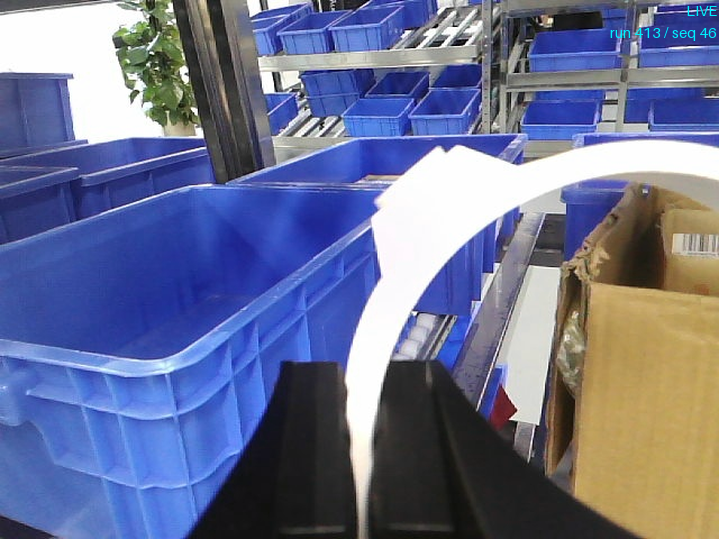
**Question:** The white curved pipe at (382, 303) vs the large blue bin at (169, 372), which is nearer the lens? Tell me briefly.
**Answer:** The white curved pipe is closer to the camera.

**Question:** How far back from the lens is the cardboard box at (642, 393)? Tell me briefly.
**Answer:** About 29.7 cm.

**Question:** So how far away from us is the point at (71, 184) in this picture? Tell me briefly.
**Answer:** Around 76.1 cm.

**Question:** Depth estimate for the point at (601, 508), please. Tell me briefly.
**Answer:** Its depth is about 32.7 cm.

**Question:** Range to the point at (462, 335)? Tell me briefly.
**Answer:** The camera is 65.4 cm from the point at (462, 335).

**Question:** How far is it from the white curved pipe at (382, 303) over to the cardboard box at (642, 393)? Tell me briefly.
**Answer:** 24.7 cm

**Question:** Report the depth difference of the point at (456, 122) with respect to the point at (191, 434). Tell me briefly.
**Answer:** The point at (456, 122) is farther by 185.2 cm.

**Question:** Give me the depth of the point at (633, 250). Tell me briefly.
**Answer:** Its depth is about 45.2 cm.

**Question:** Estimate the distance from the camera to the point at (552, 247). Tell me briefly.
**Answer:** Looks like 95.2 cm.

